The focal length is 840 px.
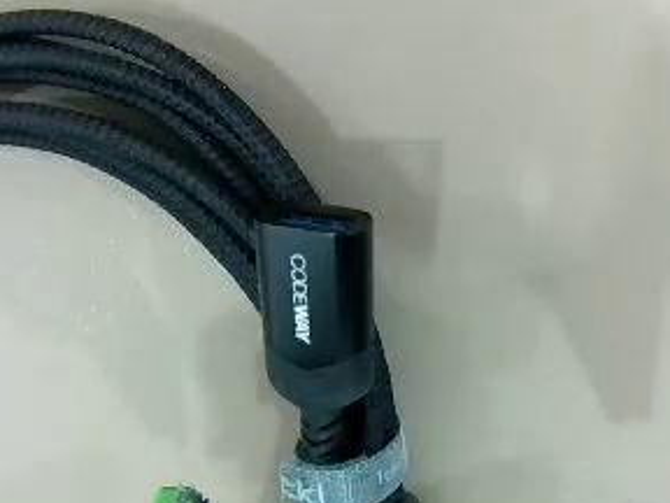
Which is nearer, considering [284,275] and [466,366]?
[284,275]

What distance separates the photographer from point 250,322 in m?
0.154

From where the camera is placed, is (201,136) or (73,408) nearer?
(201,136)

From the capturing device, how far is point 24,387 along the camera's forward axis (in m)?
0.161

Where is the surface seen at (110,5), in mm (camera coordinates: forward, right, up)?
(139, -39, 43)

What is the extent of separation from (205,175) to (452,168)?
0.042 m

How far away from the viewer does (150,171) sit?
139mm

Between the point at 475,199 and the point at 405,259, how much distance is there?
1.6 cm

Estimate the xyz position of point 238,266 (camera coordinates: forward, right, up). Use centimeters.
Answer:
(14.4, -1.7, -0.2)

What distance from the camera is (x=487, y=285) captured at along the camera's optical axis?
0.488 feet

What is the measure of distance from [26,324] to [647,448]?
12.5 centimetres

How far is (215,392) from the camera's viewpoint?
0.159 meters

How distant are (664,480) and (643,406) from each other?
19 mm

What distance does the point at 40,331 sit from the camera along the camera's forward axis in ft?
0.517

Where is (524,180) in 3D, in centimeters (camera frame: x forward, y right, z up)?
(14.3, 3.3, 1.3)

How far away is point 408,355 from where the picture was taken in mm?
154

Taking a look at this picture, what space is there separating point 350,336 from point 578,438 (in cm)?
5.7

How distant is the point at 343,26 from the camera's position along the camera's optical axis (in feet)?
0.452

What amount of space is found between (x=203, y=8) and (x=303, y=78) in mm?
21

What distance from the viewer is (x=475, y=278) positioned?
0.148m

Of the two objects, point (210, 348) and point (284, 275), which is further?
point (210, 348)
